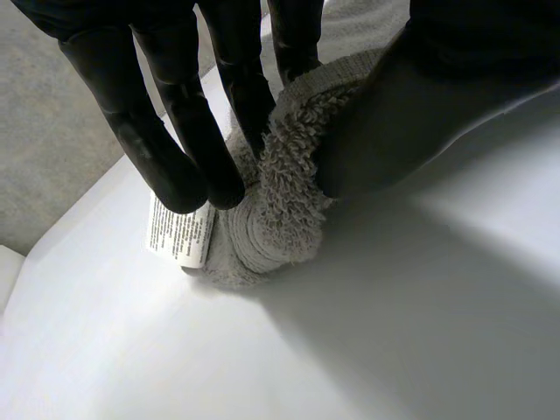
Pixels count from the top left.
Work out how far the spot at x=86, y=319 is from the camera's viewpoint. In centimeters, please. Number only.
31.7

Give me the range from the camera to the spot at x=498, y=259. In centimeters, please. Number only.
12.3

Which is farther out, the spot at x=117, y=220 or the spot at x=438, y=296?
spot at x=117, y=220

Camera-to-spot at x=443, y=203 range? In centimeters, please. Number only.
15.0

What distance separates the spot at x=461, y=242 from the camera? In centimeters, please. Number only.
13.5

